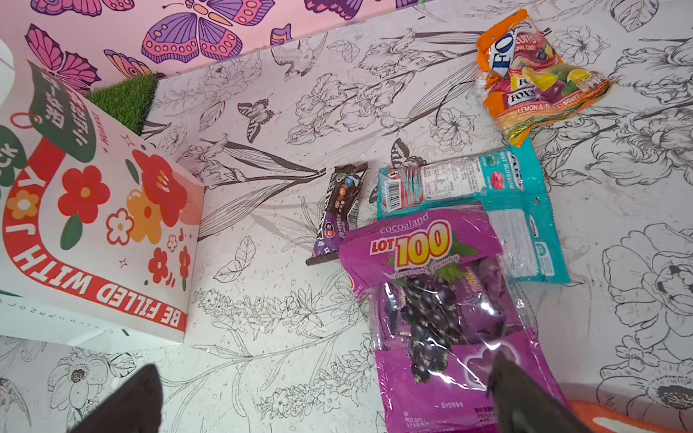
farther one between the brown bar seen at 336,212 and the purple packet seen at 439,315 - the brown bar
